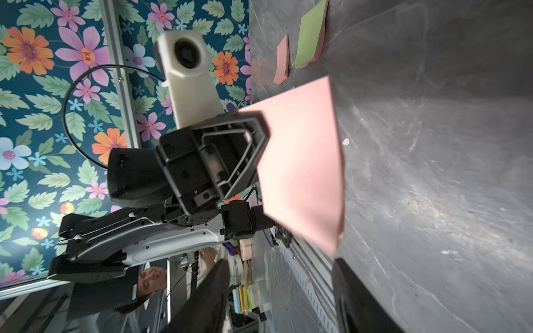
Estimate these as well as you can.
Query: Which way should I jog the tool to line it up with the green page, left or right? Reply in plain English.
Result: To reach the green page, the hand has to go right.
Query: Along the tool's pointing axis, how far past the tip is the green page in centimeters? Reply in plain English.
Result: The green page lies ahead of the gripper tips, along the gripper axis, by 29.4 cm.
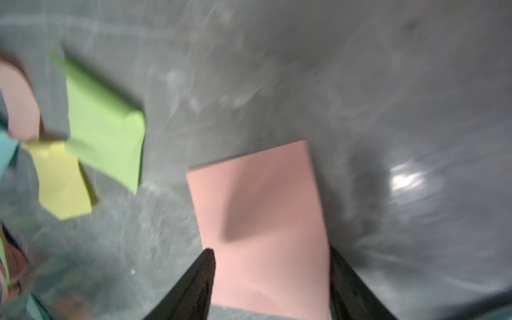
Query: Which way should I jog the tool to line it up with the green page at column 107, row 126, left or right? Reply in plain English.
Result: To reach the green page at column 107, row 126, the hand has to go left.
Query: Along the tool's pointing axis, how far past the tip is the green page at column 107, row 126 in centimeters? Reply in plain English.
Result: The green page at column 107, row 126 lies ahead of the gripper tips, along the gripper axis, by 5.9 cm.
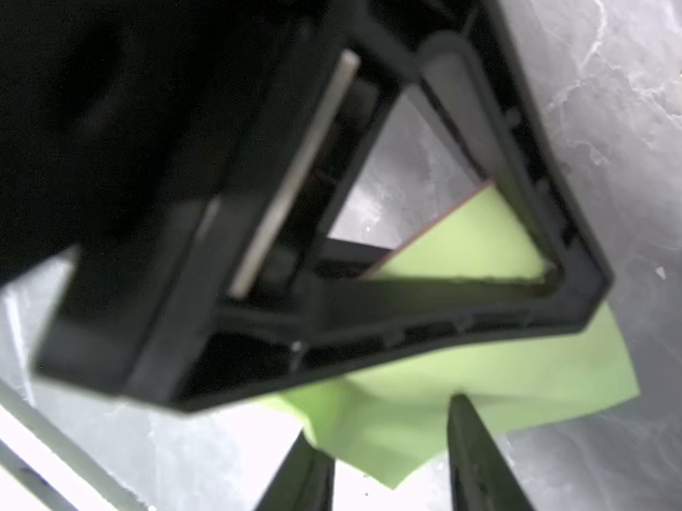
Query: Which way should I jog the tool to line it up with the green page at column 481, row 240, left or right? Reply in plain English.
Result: To reach the green page at column 481, row 240, the hand has to go right.
